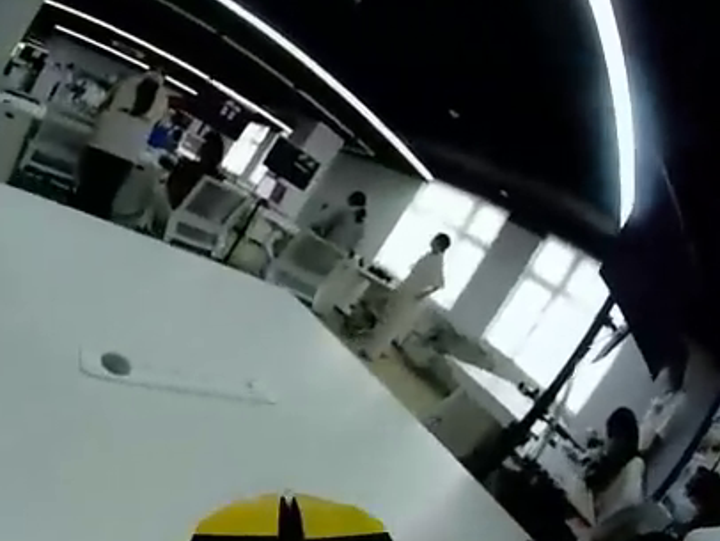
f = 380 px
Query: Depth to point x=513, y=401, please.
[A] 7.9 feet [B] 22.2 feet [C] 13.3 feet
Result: [A]
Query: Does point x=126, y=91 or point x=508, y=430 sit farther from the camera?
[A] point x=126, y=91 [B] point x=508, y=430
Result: [A]
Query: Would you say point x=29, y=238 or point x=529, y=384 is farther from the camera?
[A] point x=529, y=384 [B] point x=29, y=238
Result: [A]
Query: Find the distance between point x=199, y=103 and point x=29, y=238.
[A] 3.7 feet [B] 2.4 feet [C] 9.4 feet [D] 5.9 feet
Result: [C]
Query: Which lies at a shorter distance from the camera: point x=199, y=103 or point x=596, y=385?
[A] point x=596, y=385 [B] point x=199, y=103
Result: [B]
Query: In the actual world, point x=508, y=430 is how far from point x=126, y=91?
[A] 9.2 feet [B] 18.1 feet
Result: [A]
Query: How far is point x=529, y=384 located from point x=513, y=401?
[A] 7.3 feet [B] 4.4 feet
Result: [A]
